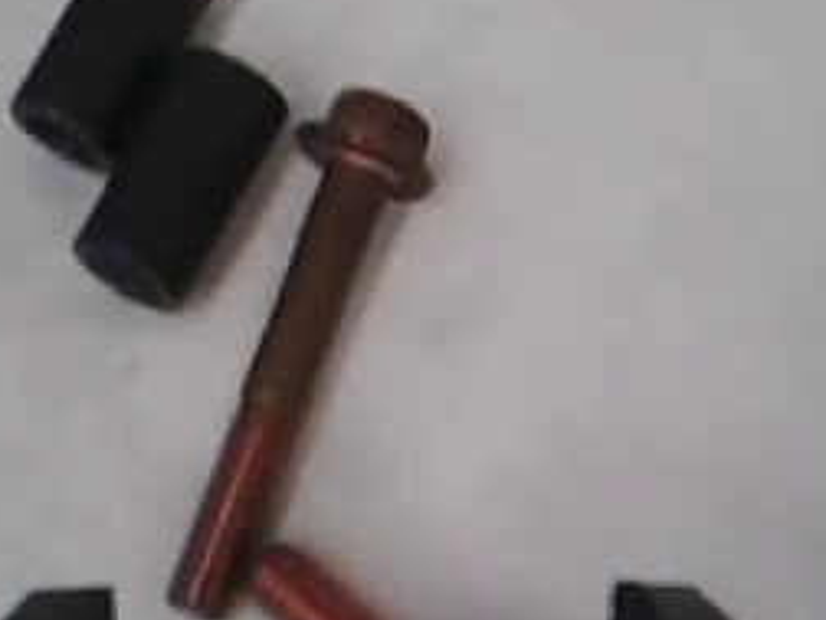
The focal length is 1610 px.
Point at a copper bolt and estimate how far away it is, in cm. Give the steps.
Pixel: (365, 145)
Endpoints: (257, 539), (382, 97)
Apparent size = √((382 − 257)² + (539 − 97)²) = 459 px
Real size ≈ 6.3 cm
Distance from the camera = focal length × real size ÷ apparent size = 1610 × 6.3 ÷ 459 = 22.1 cm
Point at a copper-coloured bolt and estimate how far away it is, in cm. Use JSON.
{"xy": [322, 615], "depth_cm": 20.7}
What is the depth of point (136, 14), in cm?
23.2
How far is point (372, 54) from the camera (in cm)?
24.9
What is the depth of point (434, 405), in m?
0.229
